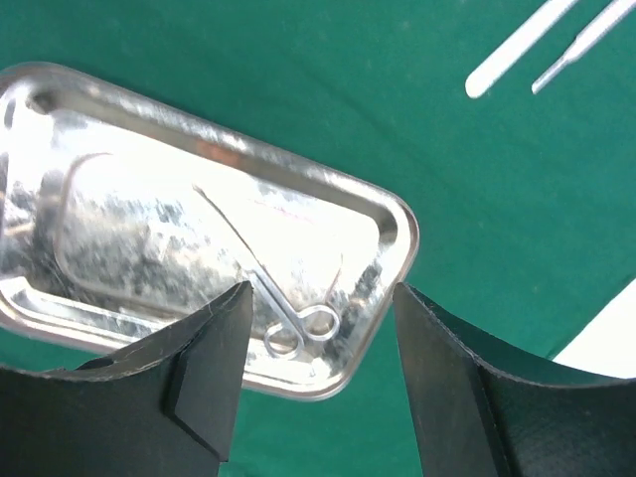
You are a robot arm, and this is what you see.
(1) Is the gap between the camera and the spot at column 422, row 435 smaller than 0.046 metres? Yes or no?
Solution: No
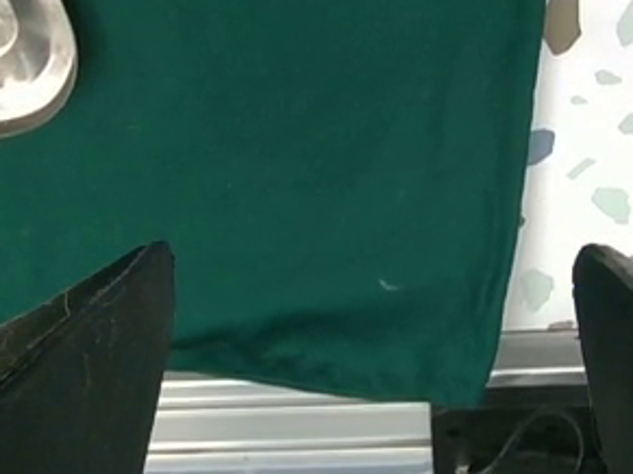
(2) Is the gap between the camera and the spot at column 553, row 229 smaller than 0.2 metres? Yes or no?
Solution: No
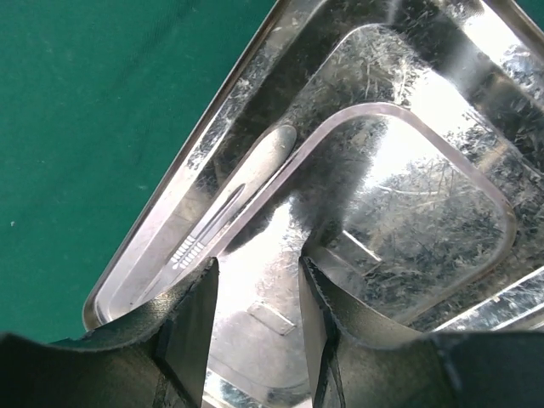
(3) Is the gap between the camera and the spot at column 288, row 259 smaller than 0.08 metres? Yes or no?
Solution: No
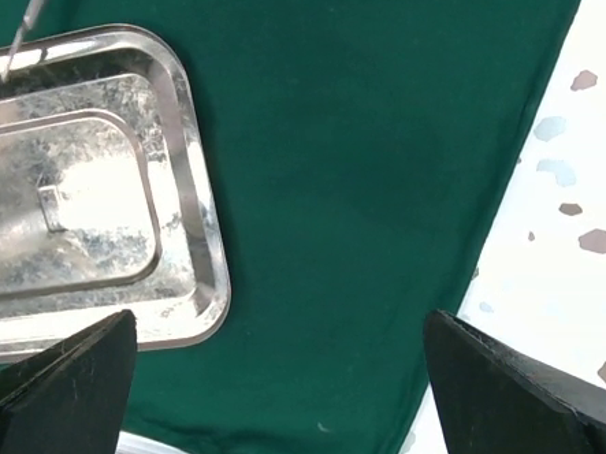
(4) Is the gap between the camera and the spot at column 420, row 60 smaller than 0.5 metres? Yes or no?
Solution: Yes
